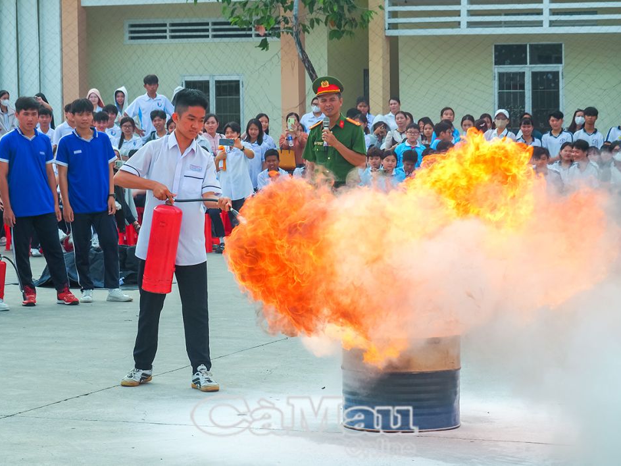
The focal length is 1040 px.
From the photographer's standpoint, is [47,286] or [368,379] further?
[47,286]

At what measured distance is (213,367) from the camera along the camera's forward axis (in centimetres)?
713

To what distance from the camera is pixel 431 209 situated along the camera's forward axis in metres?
5.27

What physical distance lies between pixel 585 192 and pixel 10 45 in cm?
1812

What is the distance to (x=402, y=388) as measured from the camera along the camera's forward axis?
517cm

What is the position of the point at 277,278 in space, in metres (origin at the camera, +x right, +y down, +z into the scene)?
(-0.17, 0.23, 5.38)

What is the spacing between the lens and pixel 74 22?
21.6 metres

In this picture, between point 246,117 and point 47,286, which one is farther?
point 246,117

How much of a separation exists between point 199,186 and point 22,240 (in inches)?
152

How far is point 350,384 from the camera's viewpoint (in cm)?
531

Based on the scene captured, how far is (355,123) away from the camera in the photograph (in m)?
8.46

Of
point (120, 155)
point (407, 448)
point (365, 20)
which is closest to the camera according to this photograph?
point (407, 448)

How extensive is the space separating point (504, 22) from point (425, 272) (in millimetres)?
15690

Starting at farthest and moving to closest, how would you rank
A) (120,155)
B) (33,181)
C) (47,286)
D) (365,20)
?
(365,20) > (120,155) > (47,286) > (33,181)

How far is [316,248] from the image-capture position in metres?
5.25

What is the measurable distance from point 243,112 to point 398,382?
16.9 m

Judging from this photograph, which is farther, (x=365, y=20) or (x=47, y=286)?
(x=365, y=20)

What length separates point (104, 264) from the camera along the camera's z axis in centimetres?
1037

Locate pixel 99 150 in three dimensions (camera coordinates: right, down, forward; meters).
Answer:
(-2.08, -0.81, 10.21)

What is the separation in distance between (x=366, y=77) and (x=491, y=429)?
17.6m

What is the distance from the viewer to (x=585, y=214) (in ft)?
18.4

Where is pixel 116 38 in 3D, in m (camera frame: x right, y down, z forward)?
(-4.11, -4.13, 22.07)

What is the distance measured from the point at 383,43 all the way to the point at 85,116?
1102cm
